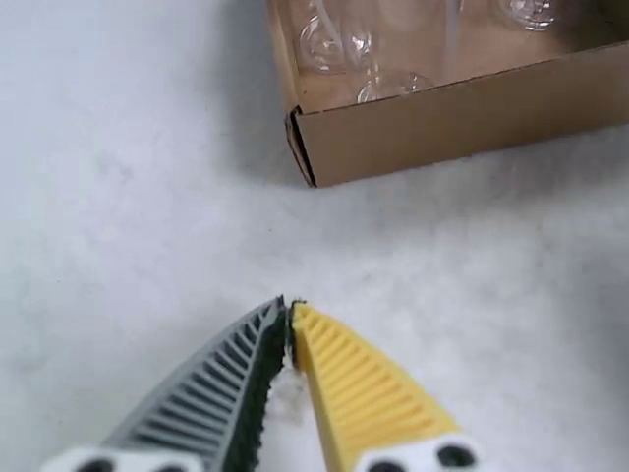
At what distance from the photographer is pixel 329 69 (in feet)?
0.754

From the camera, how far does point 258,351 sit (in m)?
0.110

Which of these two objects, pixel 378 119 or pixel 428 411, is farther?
pixel 378 119

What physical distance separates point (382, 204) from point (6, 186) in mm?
197

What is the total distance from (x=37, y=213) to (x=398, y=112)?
184 mm

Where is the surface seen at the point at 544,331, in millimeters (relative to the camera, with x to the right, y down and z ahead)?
(83, 34, 162)

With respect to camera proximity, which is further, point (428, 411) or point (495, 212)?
point (495, 212)

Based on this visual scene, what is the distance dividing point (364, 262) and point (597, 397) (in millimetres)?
93

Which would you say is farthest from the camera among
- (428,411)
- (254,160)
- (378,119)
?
(254,160)

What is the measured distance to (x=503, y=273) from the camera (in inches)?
6.80

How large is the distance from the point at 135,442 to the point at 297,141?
112mm

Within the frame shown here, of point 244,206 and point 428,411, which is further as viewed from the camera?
point 244,206

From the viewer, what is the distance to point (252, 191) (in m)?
0.206

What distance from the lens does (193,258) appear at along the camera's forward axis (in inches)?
7.78

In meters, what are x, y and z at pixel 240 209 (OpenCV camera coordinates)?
(-0.035, -0.013, 0.203)

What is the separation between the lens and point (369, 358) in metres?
0.108

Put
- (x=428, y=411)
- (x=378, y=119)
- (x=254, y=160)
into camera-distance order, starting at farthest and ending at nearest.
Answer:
(x=254, y=160) > (x=378, y=119) > (x=428, y=411)

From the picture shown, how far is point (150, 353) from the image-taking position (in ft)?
0.599

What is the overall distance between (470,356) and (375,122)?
0.091 meters

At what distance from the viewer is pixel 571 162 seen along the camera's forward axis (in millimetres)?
186

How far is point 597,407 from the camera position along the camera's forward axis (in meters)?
0.148

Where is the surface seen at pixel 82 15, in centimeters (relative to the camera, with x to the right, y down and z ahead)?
(-14.9, -14.1, 28.3)

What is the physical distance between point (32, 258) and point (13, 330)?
0.035 m
